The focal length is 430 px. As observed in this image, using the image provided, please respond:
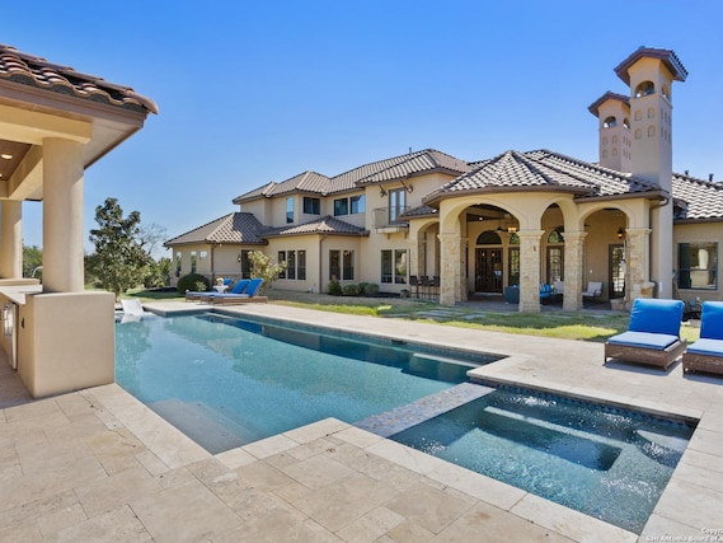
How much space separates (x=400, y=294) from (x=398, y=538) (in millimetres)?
19144

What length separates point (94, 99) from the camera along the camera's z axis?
511 cm

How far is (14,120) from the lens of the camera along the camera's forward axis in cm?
493

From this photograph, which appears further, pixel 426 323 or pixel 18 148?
pixel 426 323

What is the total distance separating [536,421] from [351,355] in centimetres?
489

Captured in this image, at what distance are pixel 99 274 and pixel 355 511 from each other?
21.2 m

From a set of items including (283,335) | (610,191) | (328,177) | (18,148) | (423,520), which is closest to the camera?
(423,520)

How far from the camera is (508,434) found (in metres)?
5.37

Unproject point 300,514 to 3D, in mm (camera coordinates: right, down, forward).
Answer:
(-430, 1707, 2995)

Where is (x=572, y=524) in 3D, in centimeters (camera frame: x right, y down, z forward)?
(146, 175, 301)

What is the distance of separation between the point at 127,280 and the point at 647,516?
2165 cm

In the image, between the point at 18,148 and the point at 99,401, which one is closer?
the point at 99,401

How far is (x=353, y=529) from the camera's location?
9.24ft

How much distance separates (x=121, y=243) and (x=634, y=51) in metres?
24.4

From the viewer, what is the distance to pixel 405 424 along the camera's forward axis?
17.5ft

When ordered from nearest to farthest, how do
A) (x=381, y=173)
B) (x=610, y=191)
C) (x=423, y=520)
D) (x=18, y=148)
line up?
(x=423, y=520) < (x=18, y=148) < (x=610, y=191) < (x=381, y=173)

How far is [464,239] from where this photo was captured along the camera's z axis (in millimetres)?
19895

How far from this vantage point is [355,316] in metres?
15.1

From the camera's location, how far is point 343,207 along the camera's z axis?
90.3ft

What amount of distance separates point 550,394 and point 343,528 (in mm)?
4592

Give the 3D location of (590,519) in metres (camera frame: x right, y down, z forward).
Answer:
(1.62, 1.76, 3.09)

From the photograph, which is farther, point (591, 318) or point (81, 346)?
point (591, 318)

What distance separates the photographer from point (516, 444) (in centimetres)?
510
